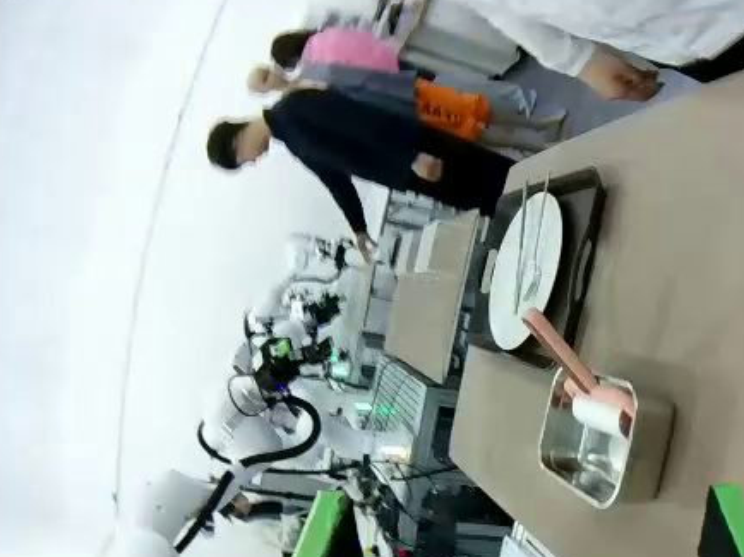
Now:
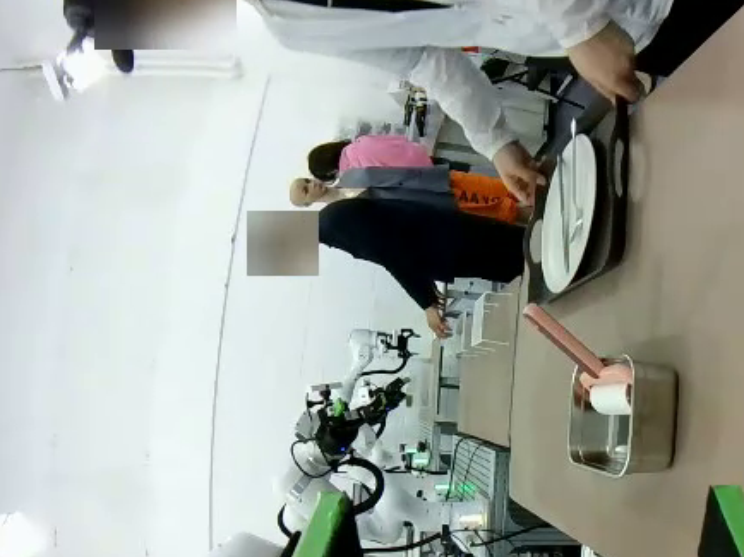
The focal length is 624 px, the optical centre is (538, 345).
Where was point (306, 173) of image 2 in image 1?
[267, 61]
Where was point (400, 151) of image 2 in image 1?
[367, 49]
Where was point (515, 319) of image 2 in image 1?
[466, 256]
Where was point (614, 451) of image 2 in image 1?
[586, 459]
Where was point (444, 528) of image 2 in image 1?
[365, 458]
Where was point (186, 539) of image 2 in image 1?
[96, 422]
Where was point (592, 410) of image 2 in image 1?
[569, 414]
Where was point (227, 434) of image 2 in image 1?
[148, 317]
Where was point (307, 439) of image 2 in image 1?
[245, 373]
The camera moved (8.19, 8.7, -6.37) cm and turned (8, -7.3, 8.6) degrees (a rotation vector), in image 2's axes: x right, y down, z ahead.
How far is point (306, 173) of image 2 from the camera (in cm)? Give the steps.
Same point in image 1: (267, 61)
Lens distortion: too large to triangulate
Depth by eye ≈ 492.3 cm
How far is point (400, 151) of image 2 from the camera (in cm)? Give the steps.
Same point in image 1: (367, 49)
Lens distortion: too large to triangulate
Depth by eye ≈ 382.9 cm
